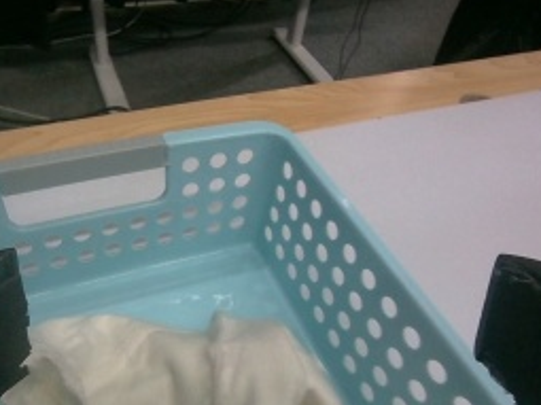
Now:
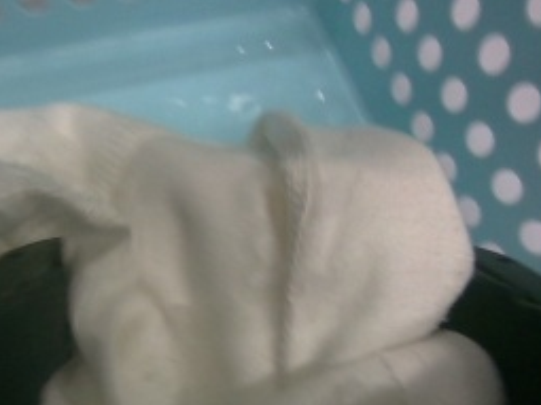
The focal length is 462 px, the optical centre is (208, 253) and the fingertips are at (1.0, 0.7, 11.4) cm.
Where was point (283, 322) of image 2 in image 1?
out of view
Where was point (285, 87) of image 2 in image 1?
[240, 292]
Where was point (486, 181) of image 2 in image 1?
[352, 342]
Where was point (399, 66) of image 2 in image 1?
[302, 280]
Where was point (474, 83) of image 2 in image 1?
[334, 291]
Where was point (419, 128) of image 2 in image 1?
[317, 314]
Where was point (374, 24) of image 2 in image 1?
[286, 256]
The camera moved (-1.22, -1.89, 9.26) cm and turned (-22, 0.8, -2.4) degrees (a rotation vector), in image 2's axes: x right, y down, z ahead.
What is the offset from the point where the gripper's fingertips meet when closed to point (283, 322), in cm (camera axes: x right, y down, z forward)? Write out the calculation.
In image 1: out of view, so can't triangulate
Depth ≈ 7.2 cm
Right of the camera = (x − centre x) × depth ÷ focal length = (283 − 208) × 7.2 ÷ 462 = 1.2 cm
Down from the camera = (y − centre y) × depth ÷ focal length = (322 − 253) × 7.2 ÷ 462 = 1.1 cm
Offset = (right, down, depth) − fingertips = (1.2, 1.1, 7.2) − (1.0, 0.7, 11.4) = (0.2, 0.4, -4.2) cm
Is that point where the fingertips would close? maybe
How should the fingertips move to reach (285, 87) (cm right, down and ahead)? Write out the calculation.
In image 1: (240, 292)
Lens distortion: small
With the camera's turn undone = (240, 292) rotated by (22, -0.8, 2.4) degrees = (237, 112)
Parallax in x = 237 − 285 = -48 px
Pixels from centre = 237 − 208 = 29 px
Depth = (focal length × move right − pixels from centre × move ahead) ÷ parallax = (462 × (-1.22) − 29 × 9.26) ÷ (-48) = (-563.64 − 268.54) ÷ (-48) = -832.18 ÷ (-48) = 17.3 cm
Right of the camera = (x − centre x) × depth ÷ focal length = (285 − 208) × 17.3 ÷ 462 = 2.9 cm
Down from the camera = (y − centre y) × depth ÷ focal length = (87 − 253) × 17.3 ÷ 462 = -6.2 cm
Offset = (right, down, depth) − fingertips = (2.9, -6.2, 17.3) − (1.0, 0.7, 11.4) = (1.9, -6.9, 5.9) cm
Is that point where the fingertips would close? no
